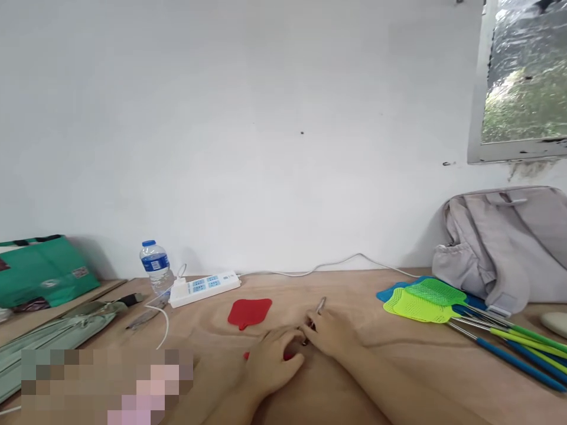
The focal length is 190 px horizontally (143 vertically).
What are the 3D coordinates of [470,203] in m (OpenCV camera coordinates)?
(0.535, -0.034, 0.520)

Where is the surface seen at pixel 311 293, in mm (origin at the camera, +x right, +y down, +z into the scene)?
(82, 309, 540)

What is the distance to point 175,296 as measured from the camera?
55.3 cm

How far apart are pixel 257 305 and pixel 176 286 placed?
250mm

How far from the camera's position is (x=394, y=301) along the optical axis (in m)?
0.459

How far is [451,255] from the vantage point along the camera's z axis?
18.68 inches

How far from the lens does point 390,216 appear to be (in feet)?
1.976

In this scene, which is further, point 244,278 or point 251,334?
point 244,278

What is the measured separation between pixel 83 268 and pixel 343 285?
91.8 cm

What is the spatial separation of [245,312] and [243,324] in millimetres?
45

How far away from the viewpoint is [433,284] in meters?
0.486

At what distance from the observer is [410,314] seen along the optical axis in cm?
40.9

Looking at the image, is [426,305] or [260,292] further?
[260,292]

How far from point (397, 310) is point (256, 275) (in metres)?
0.427

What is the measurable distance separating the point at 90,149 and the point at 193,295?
791mm

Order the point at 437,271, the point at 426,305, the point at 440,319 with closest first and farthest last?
1. the point at 440,319
2. the point at 426,305
3. the point at 437,271

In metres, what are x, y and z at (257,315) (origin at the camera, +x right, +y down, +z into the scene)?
(-0.063, 0.338, 0.463)

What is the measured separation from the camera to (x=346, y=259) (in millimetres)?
640

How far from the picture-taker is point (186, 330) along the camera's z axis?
1.447ft

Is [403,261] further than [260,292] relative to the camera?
Yes

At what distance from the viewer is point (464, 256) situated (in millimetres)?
462

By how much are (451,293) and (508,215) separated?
0.323m

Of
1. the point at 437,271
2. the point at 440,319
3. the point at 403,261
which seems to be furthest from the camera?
the point at 403,261
